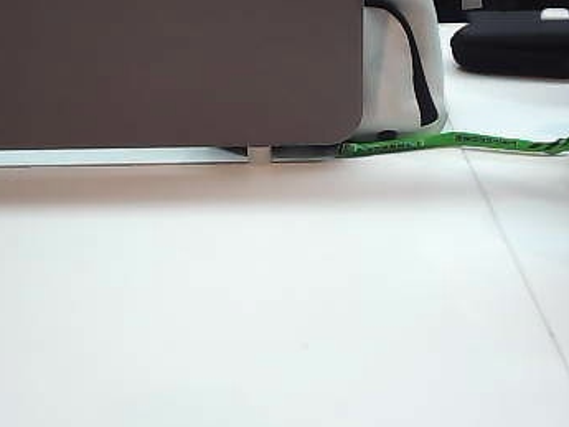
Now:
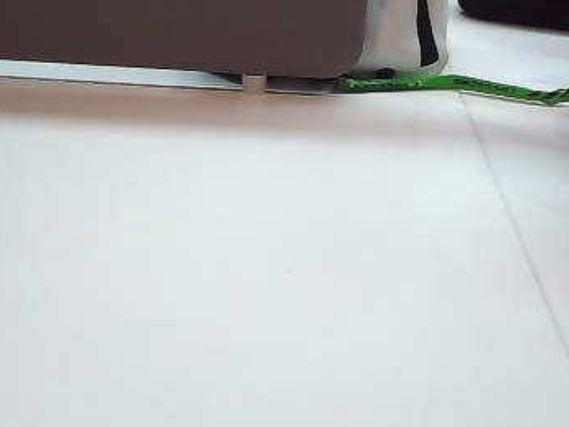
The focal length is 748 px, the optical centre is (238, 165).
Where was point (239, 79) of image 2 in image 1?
[245, 152]
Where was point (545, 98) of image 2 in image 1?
[546, 148]
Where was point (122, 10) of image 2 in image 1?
[128, 94]
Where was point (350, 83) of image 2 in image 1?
[353, 147]
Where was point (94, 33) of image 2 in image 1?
[102, 118]
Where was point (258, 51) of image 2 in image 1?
[260, 124]
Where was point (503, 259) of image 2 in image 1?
[516, 316]
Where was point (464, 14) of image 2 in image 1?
[460, 69]
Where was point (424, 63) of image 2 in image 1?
[424, 122]
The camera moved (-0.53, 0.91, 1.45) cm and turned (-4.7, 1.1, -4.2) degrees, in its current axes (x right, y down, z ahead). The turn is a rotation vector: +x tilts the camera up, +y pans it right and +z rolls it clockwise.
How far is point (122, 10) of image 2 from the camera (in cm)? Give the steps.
Same point in image 1: (128, 94)
Lens distortion: small
With the camera's turn undone = (128, 94) rotated by (4.7, -1.1, 4.2) degrees = (120, 23)
Parallax in y = 23 - 10 = 13 px
Pixels from centre = 23 - 165 = -142 px
Depth = (focal length * move down - pixels from centre * move ahead) / parallax = (748 * 0.91 - (-142) * 1.45) / 13 = (680.68 - (-205.9)) / 13 = 886.58 / 13 = 68.2 cm
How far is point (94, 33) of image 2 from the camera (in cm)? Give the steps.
Same point in image 1: (102, 118)
Lens distortion: small
With the camera's turn undone = (102, 118) rotated by (4.7, -1.1, 4.2) degrees = (92, 45)
Parallax in y = 45 - 33 = 12 px
Pixels from centre = 45 - 165 = -120 px
Depth = (focal length * move down - pixels from centre * move ahead) / parallax = (748 * 0.91 - (-120) * 1.45) / 12 = (680.68 - (-174)) / 12 = 854.68 / 12 = 71.2 cm
